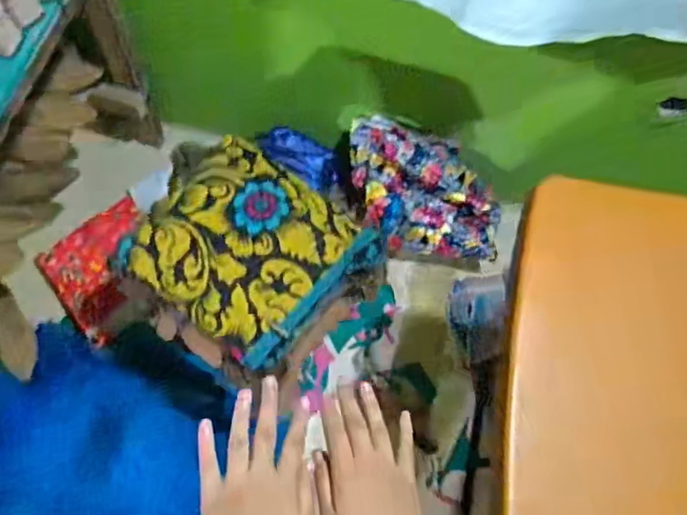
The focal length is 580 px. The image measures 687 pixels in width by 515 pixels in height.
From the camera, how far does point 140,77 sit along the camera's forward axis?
1.20 meters

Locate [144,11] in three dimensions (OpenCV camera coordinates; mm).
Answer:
(-387, -479, 1113)

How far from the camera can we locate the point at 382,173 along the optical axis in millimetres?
1235

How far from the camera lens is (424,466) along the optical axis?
121.8 centimetres

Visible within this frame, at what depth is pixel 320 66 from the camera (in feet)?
4.20

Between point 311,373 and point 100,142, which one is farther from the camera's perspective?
point 100,142

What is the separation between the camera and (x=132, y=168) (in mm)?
1489

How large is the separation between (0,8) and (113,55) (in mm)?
406

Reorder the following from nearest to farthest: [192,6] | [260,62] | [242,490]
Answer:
[242,490] → [192,6] → [260,62]

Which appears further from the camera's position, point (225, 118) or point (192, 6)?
point (225, 118)

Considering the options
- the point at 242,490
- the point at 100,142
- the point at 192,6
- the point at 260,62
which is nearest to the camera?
the point at 242,490

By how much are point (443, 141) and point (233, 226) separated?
65.7 cm

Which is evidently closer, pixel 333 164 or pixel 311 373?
pixel 311 373

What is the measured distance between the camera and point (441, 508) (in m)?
1.16

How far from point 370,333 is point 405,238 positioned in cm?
22.0

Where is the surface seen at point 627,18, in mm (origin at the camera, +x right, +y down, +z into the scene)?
(427, -360, 899)

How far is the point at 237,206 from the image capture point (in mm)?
794

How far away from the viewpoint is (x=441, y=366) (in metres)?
1.28

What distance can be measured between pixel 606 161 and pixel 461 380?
1.899 feet

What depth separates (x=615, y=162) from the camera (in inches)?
51.40

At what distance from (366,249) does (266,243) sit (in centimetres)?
15.4

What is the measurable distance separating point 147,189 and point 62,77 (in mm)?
305

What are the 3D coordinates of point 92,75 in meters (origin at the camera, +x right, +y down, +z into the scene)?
(-0.498, -0.362, 1.132)
